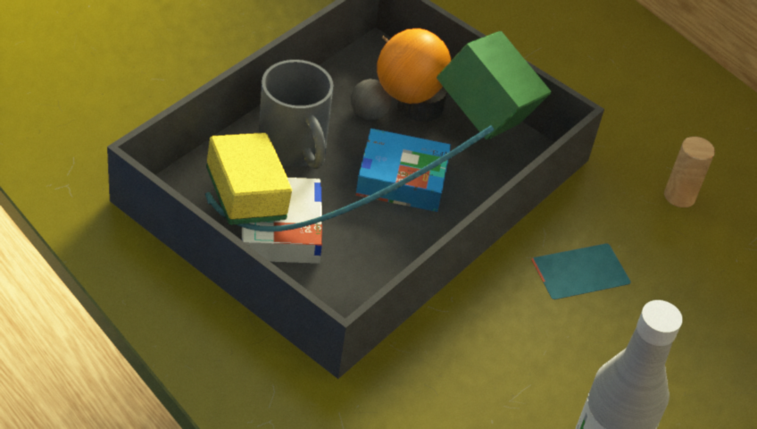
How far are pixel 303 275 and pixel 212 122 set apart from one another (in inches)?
8.03

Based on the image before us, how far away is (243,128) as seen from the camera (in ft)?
4.750

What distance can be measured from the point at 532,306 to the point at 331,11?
1.286 ft

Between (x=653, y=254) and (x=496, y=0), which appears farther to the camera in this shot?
(x=496, y=0)

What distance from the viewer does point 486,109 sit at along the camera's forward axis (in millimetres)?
1392

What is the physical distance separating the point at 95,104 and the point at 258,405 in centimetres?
41.0

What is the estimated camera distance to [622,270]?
4.512 feet

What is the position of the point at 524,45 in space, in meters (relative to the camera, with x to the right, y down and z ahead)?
(0.167, -0.193, 1.594)

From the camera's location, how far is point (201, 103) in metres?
1.382

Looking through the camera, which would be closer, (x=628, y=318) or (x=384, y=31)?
(x=628, y=318)

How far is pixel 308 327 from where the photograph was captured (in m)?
1.236

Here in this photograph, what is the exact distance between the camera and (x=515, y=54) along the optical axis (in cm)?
142.3

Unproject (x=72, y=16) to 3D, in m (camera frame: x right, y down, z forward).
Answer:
(-0.338, -0.218, 1.541)

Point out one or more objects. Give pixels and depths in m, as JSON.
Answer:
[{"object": "block", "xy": [493, 84], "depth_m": 1.379}]

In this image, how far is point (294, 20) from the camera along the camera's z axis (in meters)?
1.579

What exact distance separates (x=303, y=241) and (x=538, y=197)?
25.7 cm

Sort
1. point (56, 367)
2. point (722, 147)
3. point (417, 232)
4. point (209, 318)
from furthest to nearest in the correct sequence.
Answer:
point (56, 367), point (722, 147), point (417, 232), point (209, 318)

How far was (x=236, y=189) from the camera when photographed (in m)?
1.285
